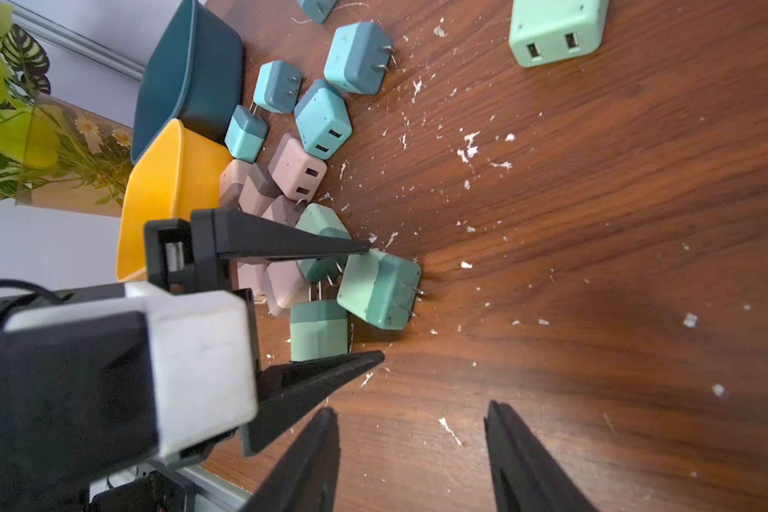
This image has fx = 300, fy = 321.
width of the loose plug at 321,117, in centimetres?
roughly 4.7 cm
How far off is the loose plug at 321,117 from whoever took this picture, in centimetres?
25.1 cm.
